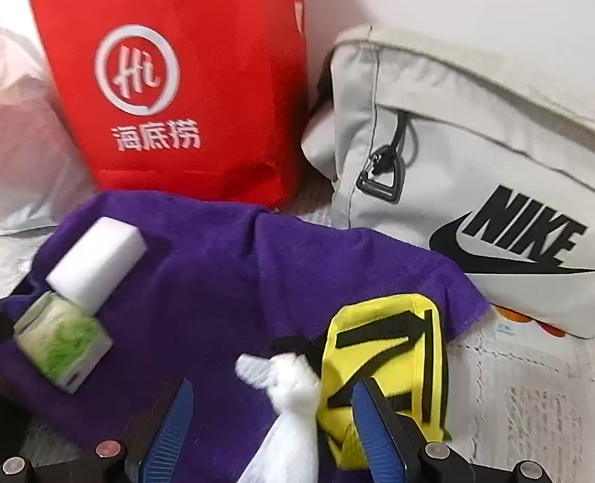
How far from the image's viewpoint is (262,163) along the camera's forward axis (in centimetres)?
28.0

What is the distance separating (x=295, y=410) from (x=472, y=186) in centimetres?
17.7

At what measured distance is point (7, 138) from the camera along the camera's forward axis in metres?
0.25

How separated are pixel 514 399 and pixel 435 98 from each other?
0.697 feet

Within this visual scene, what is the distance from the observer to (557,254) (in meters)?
0.19

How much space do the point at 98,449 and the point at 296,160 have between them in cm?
28.5

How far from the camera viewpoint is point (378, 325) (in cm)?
19.4

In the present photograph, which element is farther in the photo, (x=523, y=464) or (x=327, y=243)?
(x=327, y=243)

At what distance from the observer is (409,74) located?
20.3cm

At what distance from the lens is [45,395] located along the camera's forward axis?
0.16m

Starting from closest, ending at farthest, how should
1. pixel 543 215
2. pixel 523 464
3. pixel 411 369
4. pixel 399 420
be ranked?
pixel 523 464 → pixel 399 420 → pixel 411 369 → pixel 543 215

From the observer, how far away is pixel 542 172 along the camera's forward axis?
0.605ft

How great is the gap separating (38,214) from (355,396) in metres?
0.39

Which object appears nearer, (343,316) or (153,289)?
(343,316)

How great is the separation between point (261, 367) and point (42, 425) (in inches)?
7.03

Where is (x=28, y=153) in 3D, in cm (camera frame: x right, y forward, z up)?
(-29.0, 27.8, 11.3)

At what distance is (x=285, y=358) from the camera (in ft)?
0.56

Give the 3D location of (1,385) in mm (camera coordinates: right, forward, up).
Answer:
(-196, 143, -86)

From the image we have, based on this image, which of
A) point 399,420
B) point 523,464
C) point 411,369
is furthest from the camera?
point 411,369

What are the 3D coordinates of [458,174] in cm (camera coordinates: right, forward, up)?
(10.6, 20.5, 4.8)

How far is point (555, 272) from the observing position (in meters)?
0.20

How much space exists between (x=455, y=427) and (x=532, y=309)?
0.12m

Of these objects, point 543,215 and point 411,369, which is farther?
point 543,215
